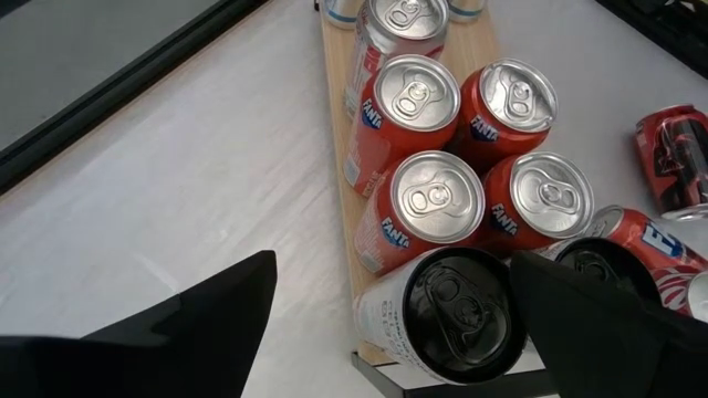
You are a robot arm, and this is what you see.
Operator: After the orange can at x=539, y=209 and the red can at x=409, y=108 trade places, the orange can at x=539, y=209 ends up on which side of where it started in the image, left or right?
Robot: Left.
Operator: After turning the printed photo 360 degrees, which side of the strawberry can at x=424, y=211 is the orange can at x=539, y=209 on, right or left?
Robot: Right.
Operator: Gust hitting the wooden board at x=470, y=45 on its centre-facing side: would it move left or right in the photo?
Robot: Right.
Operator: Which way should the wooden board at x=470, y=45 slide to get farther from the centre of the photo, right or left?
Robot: Right.
